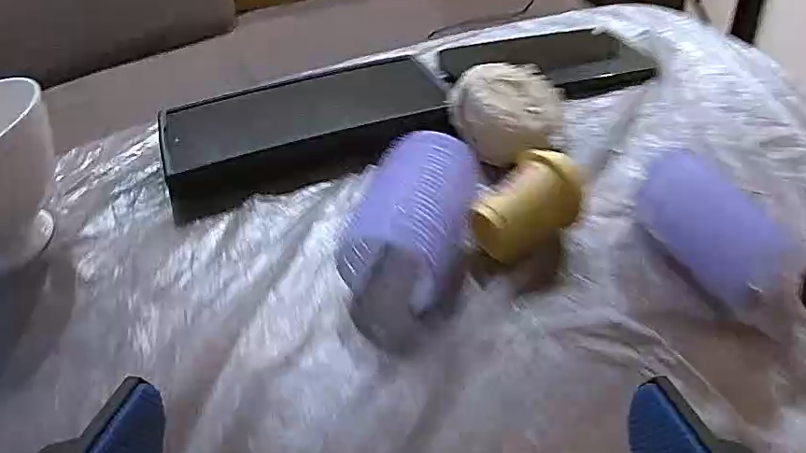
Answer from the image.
(1) so where's the yellow cup relative to the camera? x, y, z please, in inches, axes x right, y up, z backward.
Solution: 2.3, 0.5, -8.7
